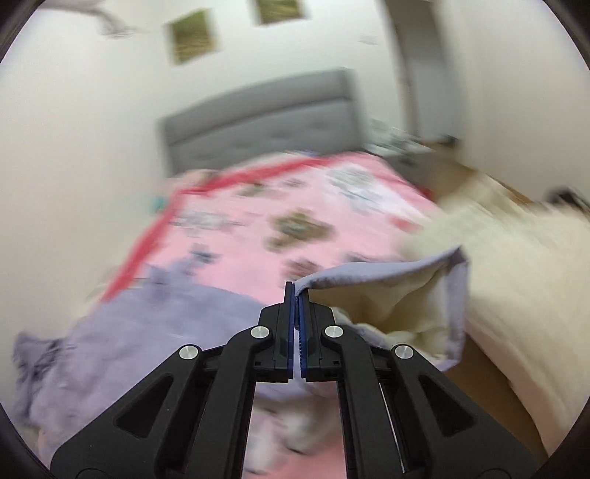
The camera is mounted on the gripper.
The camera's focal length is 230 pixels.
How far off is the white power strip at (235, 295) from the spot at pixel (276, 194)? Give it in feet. No white power strip in view, so I can't say.
